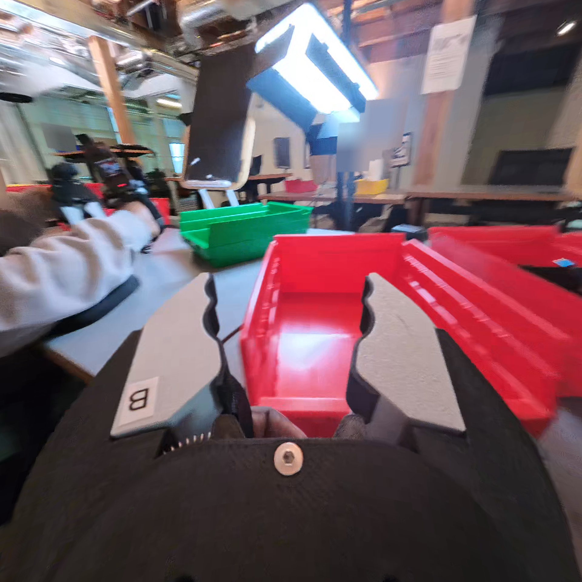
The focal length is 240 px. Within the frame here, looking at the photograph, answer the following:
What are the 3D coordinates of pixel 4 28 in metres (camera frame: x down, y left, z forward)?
(-3.915, 4.262, 3.635)

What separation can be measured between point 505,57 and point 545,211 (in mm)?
5799

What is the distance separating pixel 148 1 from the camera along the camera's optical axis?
319.2cm

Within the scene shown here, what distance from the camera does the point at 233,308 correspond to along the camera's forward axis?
39.4cm

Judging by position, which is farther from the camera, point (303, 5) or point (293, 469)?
point (303, 5)

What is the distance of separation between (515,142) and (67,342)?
711.6 cm

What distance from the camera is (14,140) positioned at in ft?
13.914

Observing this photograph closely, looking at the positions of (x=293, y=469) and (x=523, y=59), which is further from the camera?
(x=523, y=59)

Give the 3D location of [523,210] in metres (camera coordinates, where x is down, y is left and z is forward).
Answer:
(-0.470, -1.349, 1.420)

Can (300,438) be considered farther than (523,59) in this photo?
No

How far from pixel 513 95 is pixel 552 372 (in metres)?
7.214

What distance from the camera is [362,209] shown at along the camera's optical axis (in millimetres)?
1830

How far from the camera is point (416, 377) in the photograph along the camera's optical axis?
0.073m

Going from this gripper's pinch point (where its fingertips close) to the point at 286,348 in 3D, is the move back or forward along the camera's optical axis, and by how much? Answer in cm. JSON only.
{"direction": "forward", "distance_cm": 15.1}

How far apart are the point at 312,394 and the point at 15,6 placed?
16.890 ft

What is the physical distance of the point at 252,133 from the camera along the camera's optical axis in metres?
0.798

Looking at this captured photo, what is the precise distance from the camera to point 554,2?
3910mm

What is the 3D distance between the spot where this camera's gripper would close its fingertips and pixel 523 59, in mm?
7367

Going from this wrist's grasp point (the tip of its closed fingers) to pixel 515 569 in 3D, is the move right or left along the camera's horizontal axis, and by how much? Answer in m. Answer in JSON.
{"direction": "right", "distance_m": 0.035}

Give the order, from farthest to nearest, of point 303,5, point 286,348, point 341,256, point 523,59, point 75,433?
point 523,59 > point 303,5 > point 341,256 > point 286,348 > point 75,433

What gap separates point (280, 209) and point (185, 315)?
0.686 m

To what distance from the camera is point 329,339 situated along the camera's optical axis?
320mm

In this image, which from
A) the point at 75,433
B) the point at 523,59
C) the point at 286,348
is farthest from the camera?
the point at 523,59

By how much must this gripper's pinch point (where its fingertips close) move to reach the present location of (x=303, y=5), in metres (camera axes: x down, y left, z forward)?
(-0.552, -0.025, 0.320)

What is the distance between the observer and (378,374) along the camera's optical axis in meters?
0.074

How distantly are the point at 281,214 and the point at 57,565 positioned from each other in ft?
1.933

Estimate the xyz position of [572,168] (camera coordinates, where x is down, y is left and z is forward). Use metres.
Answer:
(-0.493, -1.127, 0.979)
